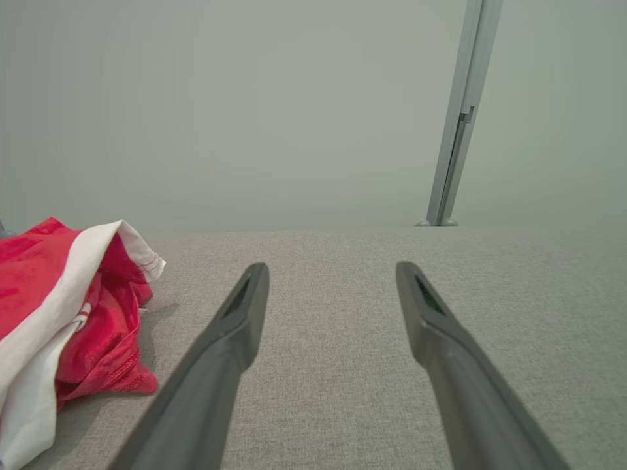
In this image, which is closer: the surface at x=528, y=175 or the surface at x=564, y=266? The surface at x=564, y=266
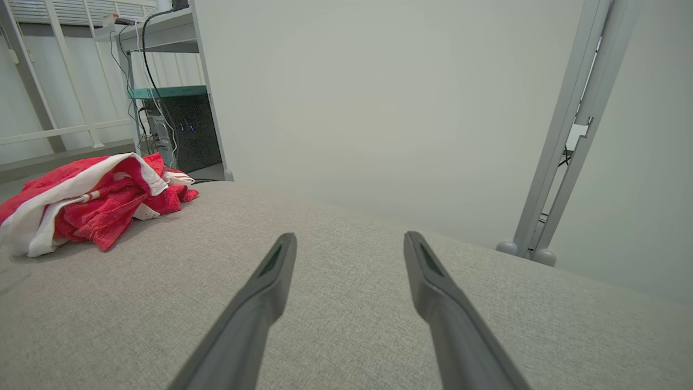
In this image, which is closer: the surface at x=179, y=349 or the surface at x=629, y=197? The surface at x=179, y=349
